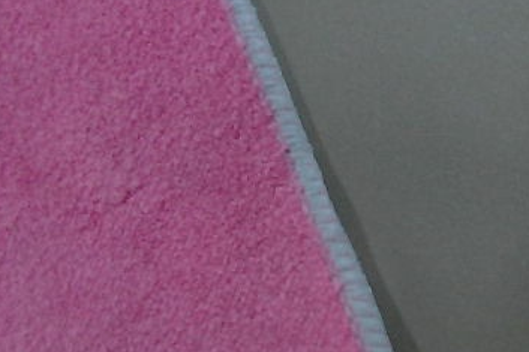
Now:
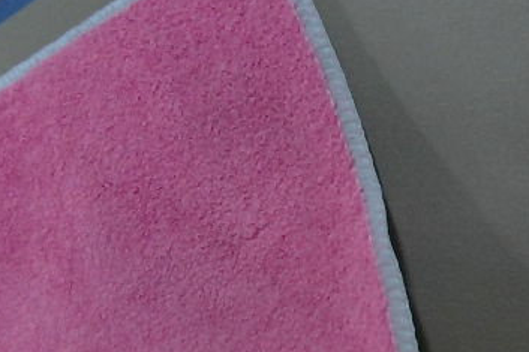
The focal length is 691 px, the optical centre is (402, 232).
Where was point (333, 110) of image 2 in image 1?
moved
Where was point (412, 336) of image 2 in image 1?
moved
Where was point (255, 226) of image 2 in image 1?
moved
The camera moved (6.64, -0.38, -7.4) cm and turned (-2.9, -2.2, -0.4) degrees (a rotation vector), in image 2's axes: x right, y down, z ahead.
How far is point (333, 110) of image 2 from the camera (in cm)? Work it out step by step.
In image 1: it moved, so can't triangulate
Estimated depth ≈ 23.0 cm
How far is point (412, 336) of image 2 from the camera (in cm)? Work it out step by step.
In image 1: it moved, so can't triangulate
Estimated depth ≈ 21.6 cm
